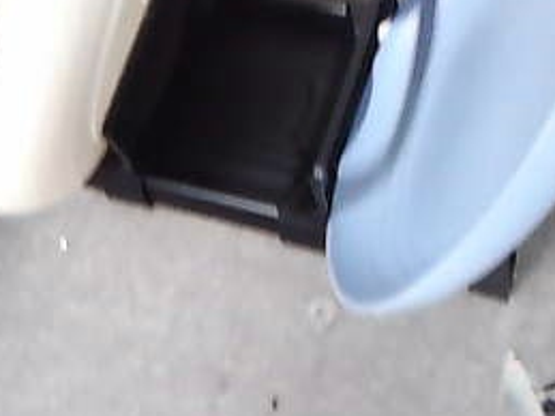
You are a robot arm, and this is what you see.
**Question:** If I'm looking through this camera, how far away is point (266, 125)?
**Answer:** Around 451 mm

**Question:** the depth at point (333, 232)?
**Answer:** Around 394 mm

**Question:** Along the viewing direction, how far away is point (144, 9)?
**Answer:** Around 377 mm

